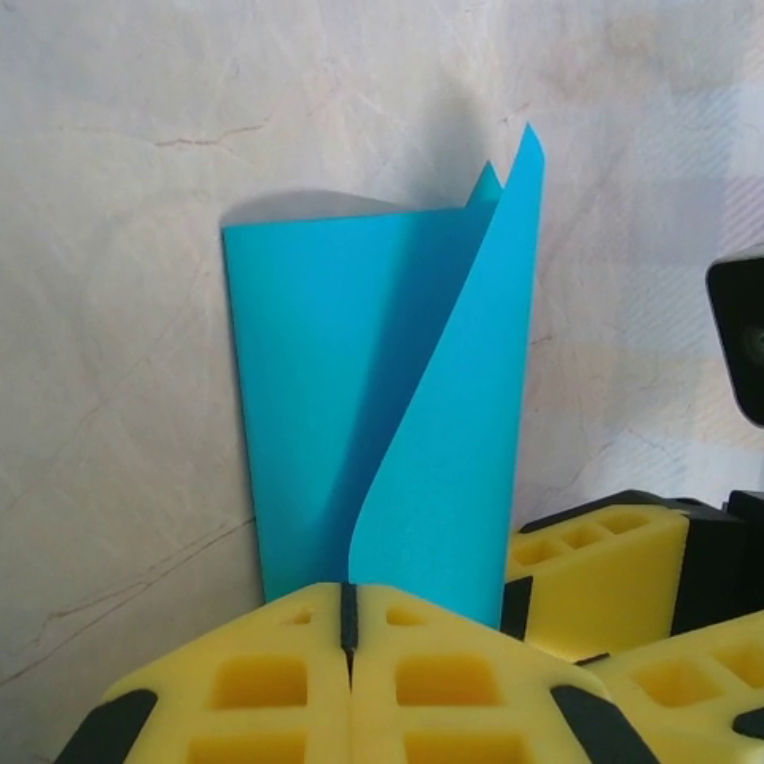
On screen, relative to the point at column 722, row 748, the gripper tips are higher.
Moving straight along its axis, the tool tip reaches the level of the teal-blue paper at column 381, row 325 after 2.0 cm.
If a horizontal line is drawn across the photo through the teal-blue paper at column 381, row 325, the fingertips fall below it.
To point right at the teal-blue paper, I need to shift 0.4 cm right and 3.9 cm up.
